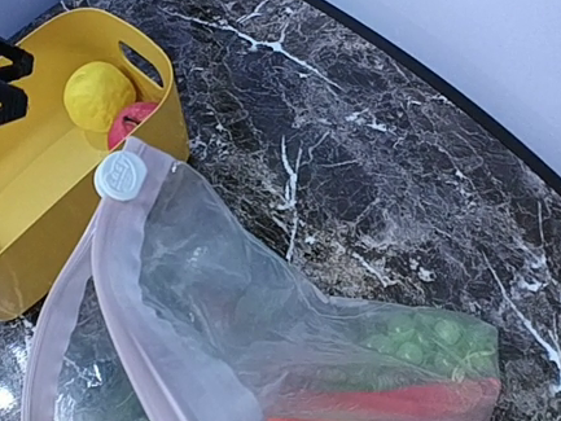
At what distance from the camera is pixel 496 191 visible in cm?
40.7

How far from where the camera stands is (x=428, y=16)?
43.8 centimetres

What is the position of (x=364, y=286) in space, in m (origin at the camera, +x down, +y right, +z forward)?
(0.066, 0.074, 0.379)

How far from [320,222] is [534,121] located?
0.830ft

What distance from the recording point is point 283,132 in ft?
1.475

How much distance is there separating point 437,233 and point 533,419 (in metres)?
0.192

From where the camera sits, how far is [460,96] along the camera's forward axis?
0.464 m

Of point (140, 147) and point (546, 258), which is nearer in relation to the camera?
point (140, 147)

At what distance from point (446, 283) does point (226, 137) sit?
0.848ft

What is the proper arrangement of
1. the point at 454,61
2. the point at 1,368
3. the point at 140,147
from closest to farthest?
the point at 140,147 → the point at 1,368 → the point at 454,61

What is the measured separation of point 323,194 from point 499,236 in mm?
175

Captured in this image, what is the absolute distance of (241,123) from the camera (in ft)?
1.503

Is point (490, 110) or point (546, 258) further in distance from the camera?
point (490, 110)

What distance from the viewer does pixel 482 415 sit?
0.321 metres

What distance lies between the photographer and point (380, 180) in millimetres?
420

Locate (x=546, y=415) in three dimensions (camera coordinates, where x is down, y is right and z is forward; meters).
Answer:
(0.176, 0.239, 0.317)

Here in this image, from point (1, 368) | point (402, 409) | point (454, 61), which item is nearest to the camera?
point (402, 409)

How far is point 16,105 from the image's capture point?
8.40 inches

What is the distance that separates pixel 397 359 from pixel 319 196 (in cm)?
16.6

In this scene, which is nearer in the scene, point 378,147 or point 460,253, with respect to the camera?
point 460,253

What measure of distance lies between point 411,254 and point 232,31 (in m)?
0.340

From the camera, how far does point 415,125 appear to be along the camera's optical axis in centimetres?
44.4

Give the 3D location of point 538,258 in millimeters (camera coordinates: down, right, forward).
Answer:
(45, 247, 376)
